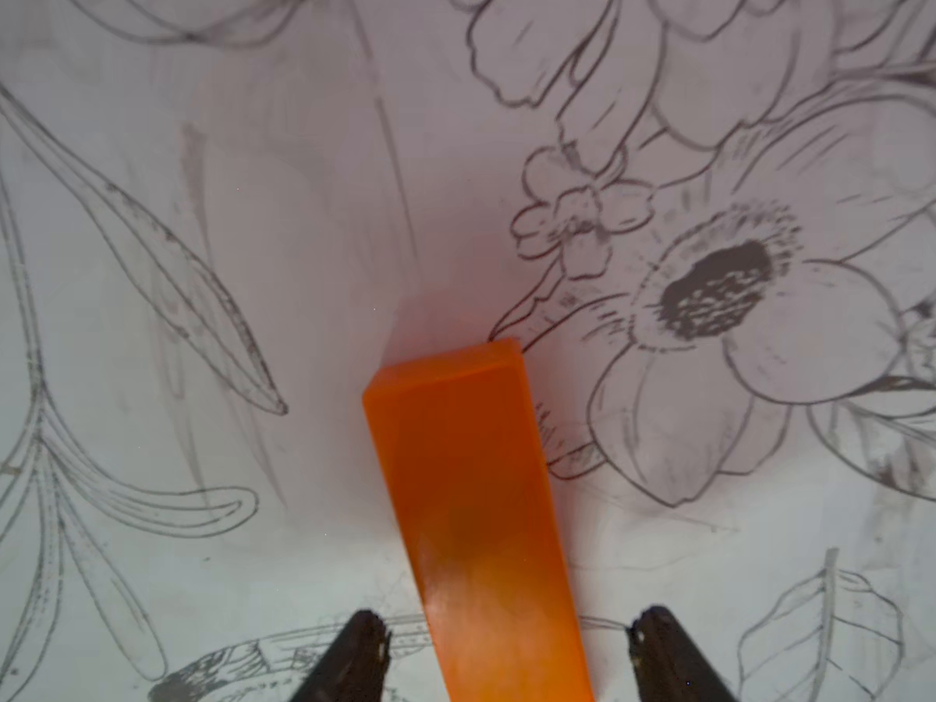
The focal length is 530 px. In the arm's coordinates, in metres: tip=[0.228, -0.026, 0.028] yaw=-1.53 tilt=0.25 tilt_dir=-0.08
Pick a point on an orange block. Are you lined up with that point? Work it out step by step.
Orange block: pixel (480, 556)
Going straight down, the gripper lands at: (514, 608)
Error right in the picture ≈ -0.007 m
Error up in the picture ≈ 0.011 m
Picture right, in the arm's axes = (cos(yaw), sin(yaw)) = (cos(-1.53), sin(-1.53)) = (0.041, -0.999)
Picture up, in the arm's axes = (-sin(yaw), cos(yaw)) = (0.999, 0.041)
Move = error right × picture right + error up × picture up = -0.007 × (0.041, -0.999) + 0.011 × (0.999, 0.041) = (0.011, 0.007) m
Target = tip + move = (0.228, -0.026) + (0.011, 0.007) = (0.239, -0.019) m
Length of the move = √(0.011² + 0.007²) = 0.013 m
Lined up (within 0.02 m)? 0.013 < 0.02, so yes
